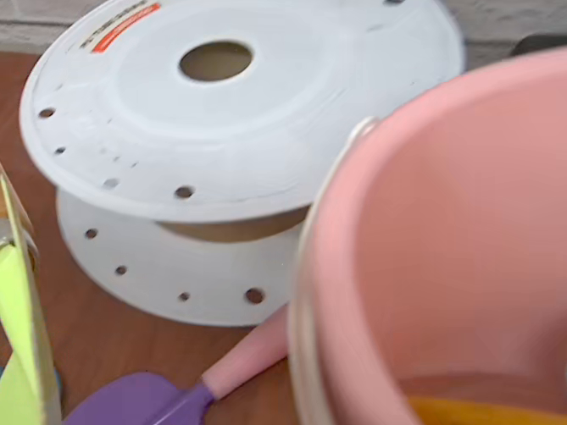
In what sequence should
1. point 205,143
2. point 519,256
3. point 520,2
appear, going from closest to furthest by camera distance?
point 519,256
point 205,143
point 520,2

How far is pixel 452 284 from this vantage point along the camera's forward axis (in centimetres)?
32.2

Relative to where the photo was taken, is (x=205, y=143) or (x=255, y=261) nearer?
(x=205, y=143)

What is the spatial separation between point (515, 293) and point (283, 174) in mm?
120

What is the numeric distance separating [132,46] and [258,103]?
13.4cm

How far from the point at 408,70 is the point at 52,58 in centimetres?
27.1

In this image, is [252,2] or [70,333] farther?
[252,2]

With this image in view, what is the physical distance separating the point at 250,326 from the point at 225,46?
0.659 ft

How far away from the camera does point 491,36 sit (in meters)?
0.564

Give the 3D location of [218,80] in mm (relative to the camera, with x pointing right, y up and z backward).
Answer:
(-49, 93, -438)

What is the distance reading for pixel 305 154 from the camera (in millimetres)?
367

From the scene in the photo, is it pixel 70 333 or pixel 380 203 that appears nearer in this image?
pixel 380 203

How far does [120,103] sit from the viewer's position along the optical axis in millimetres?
409

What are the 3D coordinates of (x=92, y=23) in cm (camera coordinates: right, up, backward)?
(-16.7, 16.1, -49.0)

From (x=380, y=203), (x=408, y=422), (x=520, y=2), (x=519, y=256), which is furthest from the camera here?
(x=520, y=2)

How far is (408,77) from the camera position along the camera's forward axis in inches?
16.18

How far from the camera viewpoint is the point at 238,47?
18.01 inches

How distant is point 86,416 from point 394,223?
21.7 cm

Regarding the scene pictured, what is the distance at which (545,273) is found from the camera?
1.078 feet

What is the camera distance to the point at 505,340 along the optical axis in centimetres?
35.2

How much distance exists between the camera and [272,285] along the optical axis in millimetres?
421

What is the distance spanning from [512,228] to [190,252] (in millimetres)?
209

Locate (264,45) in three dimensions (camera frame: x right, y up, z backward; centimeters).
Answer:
(-1.7, 11.8, -44.8)
